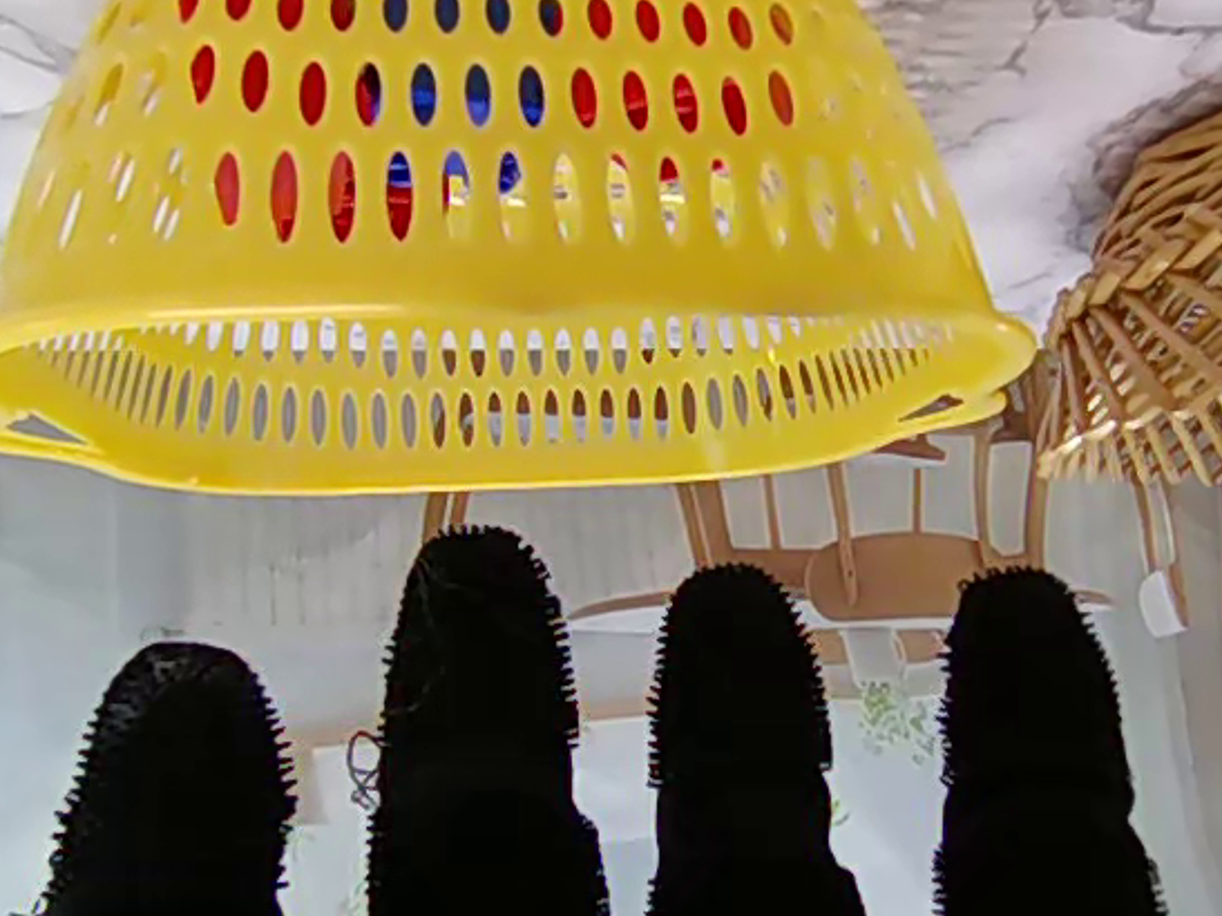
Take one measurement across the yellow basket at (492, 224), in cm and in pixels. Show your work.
Physical size: about 12.9 cm
Edge pixels: (22, 196), (964, 228)
Apparent size = sqrt((964 - 22)^2 + (228 - 196)^2) = 943 px
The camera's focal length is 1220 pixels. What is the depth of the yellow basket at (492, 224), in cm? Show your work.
Distance from the camera = focal length * physical size / apparent size = 1220 * 12.9 / 943 = 16.7 cm
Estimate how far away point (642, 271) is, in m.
0.154
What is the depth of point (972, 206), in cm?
33.0
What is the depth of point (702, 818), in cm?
11.1
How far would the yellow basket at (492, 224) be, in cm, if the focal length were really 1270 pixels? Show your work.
Distance from the camera = focal length * physical size / apparent size = 1270 * 12.9 / 943 = 17.4 cm
